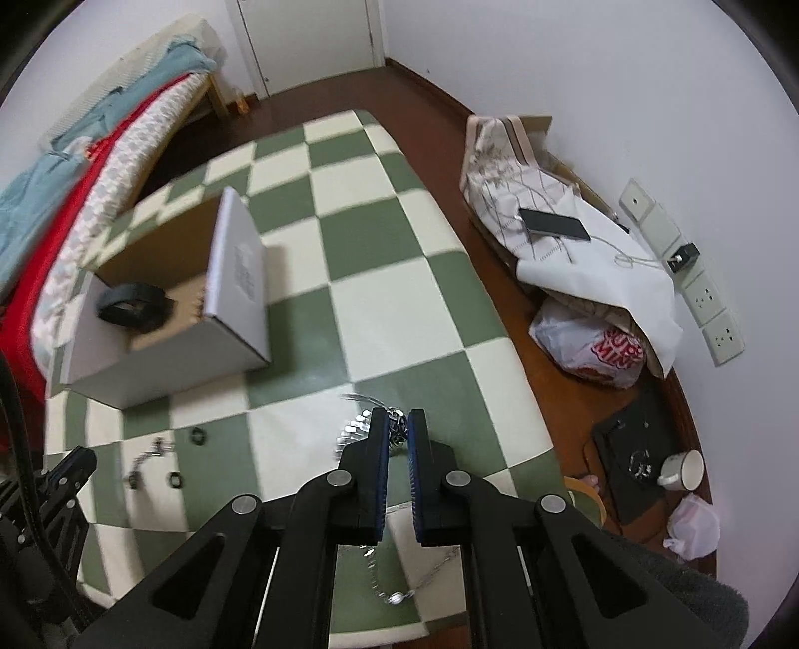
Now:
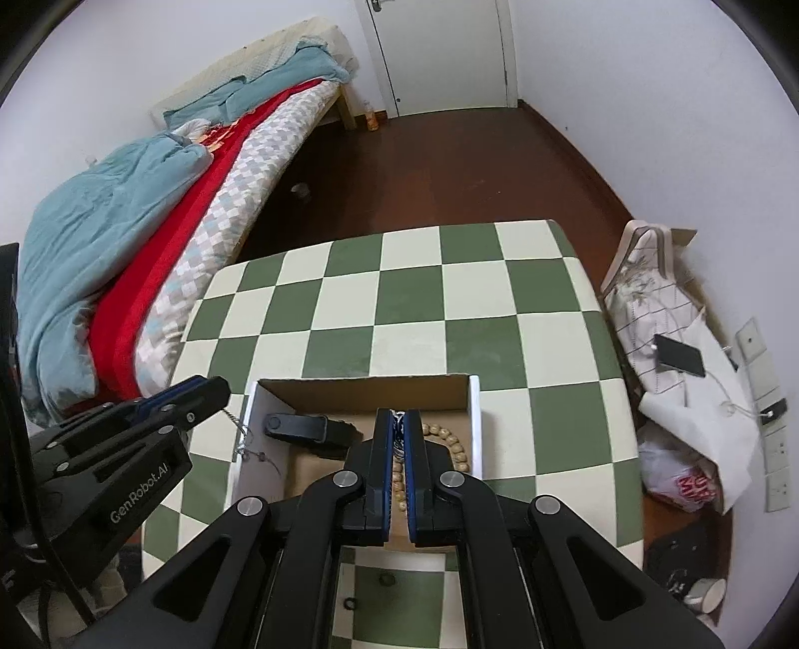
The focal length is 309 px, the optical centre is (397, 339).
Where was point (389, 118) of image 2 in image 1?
[260, 100]
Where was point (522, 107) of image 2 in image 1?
[389, 64]
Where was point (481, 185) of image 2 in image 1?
hidden
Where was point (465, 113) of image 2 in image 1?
[332, 80]
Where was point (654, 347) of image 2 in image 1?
[521, 219]
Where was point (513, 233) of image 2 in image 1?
[320, 126]
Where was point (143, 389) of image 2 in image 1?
[41, 365]
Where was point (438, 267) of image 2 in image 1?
[250, 167]
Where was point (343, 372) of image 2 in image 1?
hidden
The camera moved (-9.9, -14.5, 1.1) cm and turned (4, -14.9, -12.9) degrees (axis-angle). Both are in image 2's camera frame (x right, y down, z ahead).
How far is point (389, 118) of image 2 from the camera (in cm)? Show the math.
Same point in image 1: (260, 100)
Lens distortion: too large to triangulate
Depth ≈ 180.2 cm
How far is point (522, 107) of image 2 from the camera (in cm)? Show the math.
Same point in image 1: (389, 64)
Lens distortion: too large to triangulate
Depth ≈ 158.2 cm
